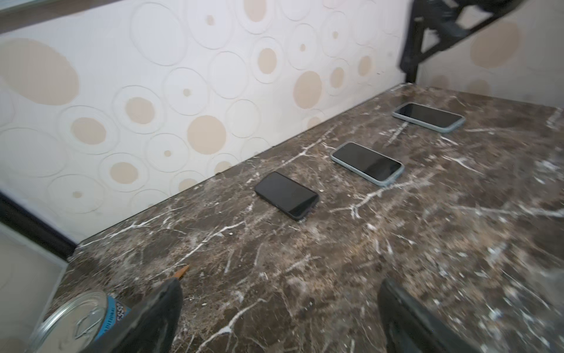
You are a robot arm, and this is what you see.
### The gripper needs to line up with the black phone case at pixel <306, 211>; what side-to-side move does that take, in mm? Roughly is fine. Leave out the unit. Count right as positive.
57

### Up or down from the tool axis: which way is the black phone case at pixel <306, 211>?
down

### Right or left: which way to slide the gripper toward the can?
left

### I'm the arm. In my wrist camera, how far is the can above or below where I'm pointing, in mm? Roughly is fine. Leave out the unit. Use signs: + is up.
-146

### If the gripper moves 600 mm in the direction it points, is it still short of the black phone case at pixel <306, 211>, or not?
No.

